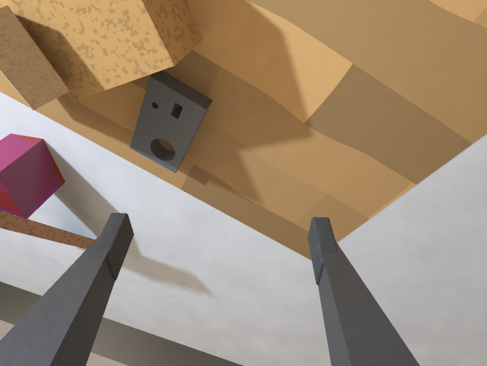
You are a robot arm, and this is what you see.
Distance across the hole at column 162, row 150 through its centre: 1 inch
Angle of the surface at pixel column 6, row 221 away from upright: 0°
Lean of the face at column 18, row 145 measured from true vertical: 0°
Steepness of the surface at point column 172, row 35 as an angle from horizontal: 90°
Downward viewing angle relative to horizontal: 46°
